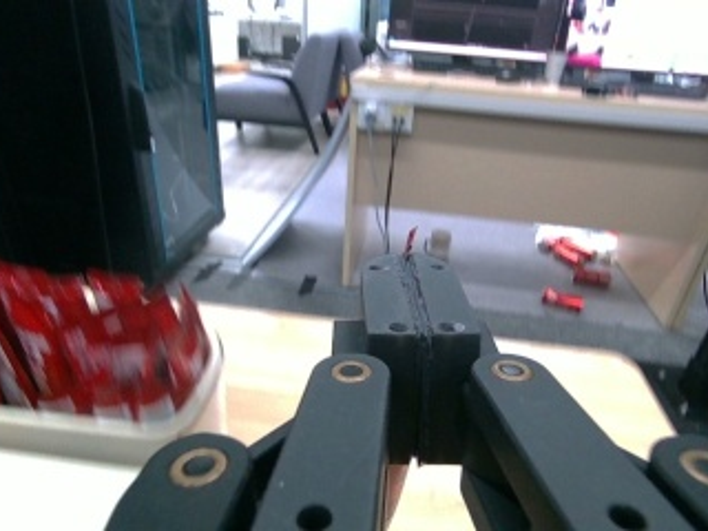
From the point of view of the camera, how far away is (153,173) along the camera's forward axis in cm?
147.7

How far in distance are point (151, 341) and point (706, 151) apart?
66.84 inches

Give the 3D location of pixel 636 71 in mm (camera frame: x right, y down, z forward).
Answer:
(972, -667, 1621)

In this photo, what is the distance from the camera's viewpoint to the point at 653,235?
154.8 centimetres

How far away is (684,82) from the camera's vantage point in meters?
1.595

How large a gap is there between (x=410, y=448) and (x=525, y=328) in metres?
1.638

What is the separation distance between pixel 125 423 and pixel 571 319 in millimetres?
1715

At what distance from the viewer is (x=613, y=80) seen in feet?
5.298

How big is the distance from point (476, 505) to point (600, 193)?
1644mm

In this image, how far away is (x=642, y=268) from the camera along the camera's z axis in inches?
72.93

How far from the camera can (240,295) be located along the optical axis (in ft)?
5.571

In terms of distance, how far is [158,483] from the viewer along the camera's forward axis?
2.09 inches

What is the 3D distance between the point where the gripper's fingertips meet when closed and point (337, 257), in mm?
1872

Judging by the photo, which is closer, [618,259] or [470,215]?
[470,215]

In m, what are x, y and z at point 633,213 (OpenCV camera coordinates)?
(0.902, -0.168, 1.521)

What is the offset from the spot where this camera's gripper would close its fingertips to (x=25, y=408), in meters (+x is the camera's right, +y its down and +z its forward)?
(-0.148, 0.053, 0.089)

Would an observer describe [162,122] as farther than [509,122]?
Yes

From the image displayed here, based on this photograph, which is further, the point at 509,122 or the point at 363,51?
the point at 363,51

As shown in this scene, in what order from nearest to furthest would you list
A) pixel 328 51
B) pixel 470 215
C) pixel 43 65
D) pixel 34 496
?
pixel 34 496
pixel 43 65
pixel 470 215
pixel 328 51

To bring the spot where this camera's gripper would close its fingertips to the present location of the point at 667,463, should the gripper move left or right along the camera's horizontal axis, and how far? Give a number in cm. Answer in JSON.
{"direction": "right", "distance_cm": 2.5}

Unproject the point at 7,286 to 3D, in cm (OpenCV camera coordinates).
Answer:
(-16.2, 1.0, 22.7)

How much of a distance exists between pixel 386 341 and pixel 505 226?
7.822 feet

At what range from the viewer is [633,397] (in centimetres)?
40.0

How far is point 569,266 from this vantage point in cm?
201.5

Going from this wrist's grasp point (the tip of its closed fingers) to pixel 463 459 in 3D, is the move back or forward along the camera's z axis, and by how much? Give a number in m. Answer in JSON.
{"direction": "back", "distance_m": 0.032}

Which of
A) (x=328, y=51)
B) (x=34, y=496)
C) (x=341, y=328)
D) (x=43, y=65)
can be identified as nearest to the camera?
(x=341, y=328)

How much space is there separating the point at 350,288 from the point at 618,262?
1.192 meters
